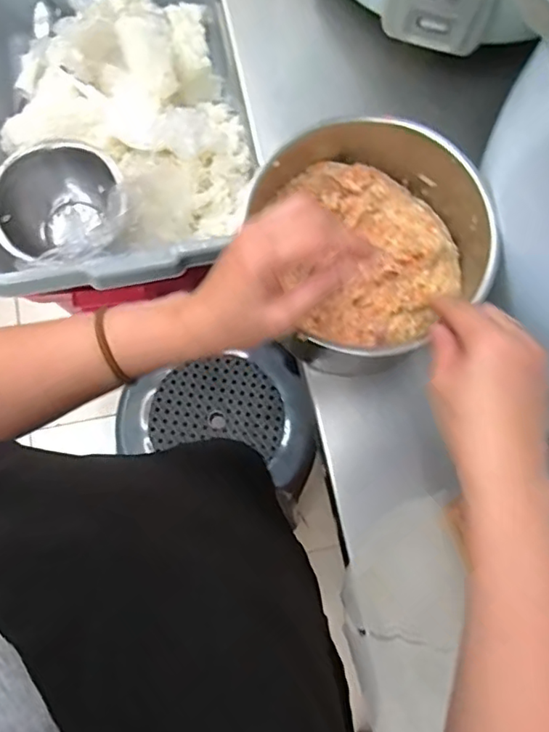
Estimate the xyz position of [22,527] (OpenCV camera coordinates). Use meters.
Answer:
(-0.085, 0.054, 0.189)

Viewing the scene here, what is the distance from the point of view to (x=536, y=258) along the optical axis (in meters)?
0.418

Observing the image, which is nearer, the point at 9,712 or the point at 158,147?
the point at 9,712

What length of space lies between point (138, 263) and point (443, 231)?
0.365 m

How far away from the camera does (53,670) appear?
0.166m

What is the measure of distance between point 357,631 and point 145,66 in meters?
0.751

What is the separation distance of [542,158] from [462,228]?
0.092m

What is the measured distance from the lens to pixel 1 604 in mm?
166

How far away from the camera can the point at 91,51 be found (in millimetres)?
823

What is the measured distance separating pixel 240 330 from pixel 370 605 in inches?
11.48

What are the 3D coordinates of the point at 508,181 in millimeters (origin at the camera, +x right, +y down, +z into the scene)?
(179, -141, 427)

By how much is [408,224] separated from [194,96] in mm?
514

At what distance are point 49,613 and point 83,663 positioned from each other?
0.74 inches

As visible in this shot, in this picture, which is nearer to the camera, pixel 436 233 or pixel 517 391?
pixel 517 391

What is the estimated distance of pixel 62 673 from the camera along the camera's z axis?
0.167 m

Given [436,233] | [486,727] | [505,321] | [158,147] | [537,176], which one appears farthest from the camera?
[158,147]

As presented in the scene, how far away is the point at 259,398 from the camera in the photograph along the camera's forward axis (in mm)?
891

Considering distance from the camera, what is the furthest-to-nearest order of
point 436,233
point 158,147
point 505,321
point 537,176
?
point 158,147, point 436,233, point 537,176, point 505,321

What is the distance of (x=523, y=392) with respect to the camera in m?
0.303

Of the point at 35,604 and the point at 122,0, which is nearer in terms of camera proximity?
the point at 35,604

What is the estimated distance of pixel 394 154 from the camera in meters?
0.482

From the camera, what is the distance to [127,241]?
2.174 feet

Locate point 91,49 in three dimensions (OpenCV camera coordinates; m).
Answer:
(-0.268, -0.465, 0.821)
